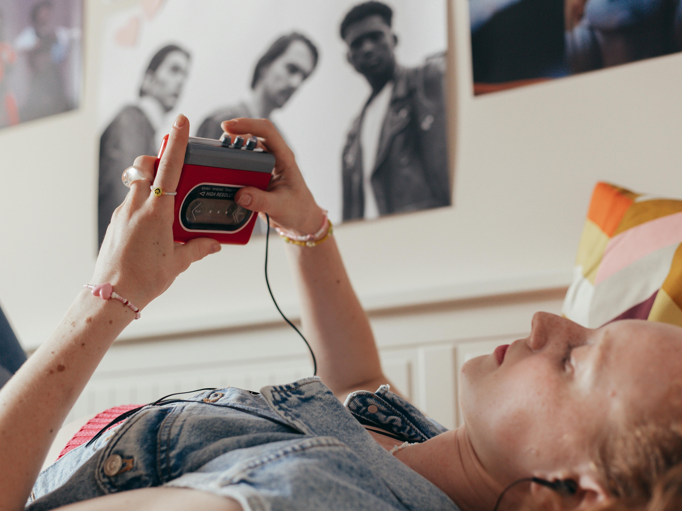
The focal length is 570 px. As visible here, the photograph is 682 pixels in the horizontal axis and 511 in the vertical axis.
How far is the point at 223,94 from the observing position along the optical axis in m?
1.60

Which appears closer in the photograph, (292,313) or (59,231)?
(292,313)

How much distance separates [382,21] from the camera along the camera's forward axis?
1.41 meters

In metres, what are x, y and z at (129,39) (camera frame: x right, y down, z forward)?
(-0.66, -0.68, 1.76)

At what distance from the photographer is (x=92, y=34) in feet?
6.03

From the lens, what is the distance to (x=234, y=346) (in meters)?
1.48

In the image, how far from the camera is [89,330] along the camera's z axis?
602mm

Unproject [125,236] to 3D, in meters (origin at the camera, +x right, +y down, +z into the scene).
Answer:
(-0.25, -0.02, 0.65)

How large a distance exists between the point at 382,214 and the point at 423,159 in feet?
0.54

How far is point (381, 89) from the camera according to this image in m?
1.40

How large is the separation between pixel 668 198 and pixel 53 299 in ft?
5.60

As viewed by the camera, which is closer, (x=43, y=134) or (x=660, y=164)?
(x=660, y=164)

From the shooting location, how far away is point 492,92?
1313mm

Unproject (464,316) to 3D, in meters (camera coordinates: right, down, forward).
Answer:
(0.27, 0.13, 1.25)

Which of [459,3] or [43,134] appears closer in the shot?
[459,3]

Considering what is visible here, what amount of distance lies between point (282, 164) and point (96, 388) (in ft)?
3.65

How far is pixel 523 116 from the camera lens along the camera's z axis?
128 centimetres

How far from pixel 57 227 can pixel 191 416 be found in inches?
57.6

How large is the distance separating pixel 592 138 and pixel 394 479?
3.03 feet

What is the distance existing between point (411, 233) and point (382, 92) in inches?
14.1

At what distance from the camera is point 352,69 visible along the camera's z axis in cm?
144

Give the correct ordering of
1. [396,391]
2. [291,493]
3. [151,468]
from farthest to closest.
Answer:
[396,391]
[151,468]
[291,493]

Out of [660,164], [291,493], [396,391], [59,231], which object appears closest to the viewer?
[291,493]
